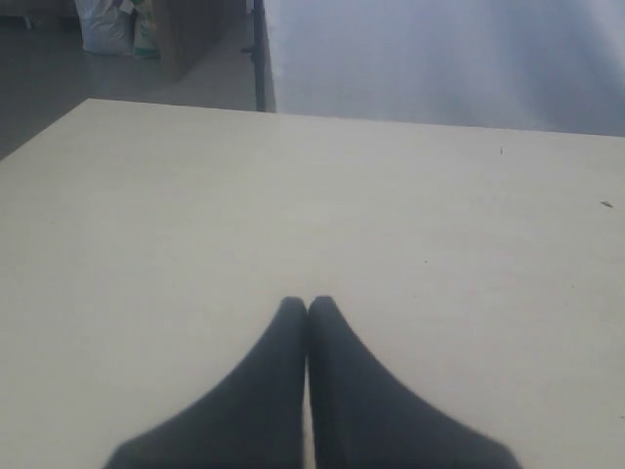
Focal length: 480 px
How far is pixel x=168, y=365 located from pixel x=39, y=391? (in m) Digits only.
0.076

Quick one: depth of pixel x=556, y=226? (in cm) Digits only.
46.6

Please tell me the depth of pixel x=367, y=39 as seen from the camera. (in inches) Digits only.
34.4

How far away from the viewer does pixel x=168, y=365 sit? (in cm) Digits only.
31.6

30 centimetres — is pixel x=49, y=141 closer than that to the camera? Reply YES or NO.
NO

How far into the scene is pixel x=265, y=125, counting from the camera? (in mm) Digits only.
637

